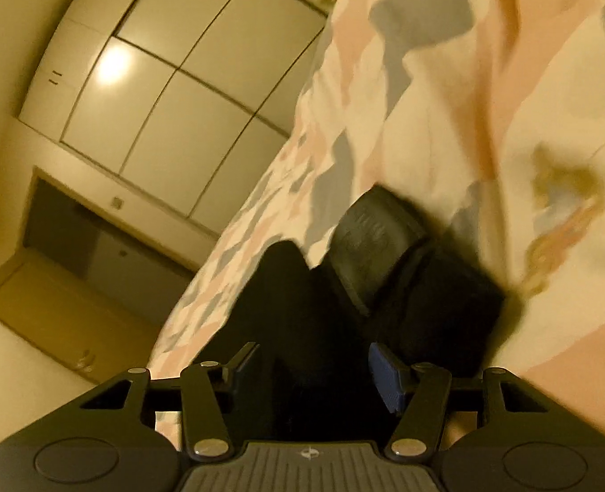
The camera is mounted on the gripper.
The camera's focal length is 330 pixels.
How far is the wardrobe @ (171, 106) located from the point at (241, 49)? A rough figure will do.

Roughly 59 cm.

How far is the point at (186, 177) located from the point at (439, 17)? A rough figure will do.

Roughly 218 cm.

How far is the point at (467, 330) located from the point at (446, 30)? A rough figure will do.

Roughly 22 cm.

How far is the point at (104, 229) located from the point at (186, 190)? A rough figure will do.

Roughly 184 cm.

Can you tell me which is farther away, the wardrobe @ (171, 106) or the point at (467, 330)?

The wardrobe @ (171, 106).

How much distance separates the camera from the point at (241, 49)? A rough figure will do.

It's about 187 cm away.

how far away is the point at (186, 177) from the camera in this shot
A rough figure will do.

Maybe 217 cm.

For this image, determine the depth of the point at (104, 229). A rough figure will do.

334 cm or so.

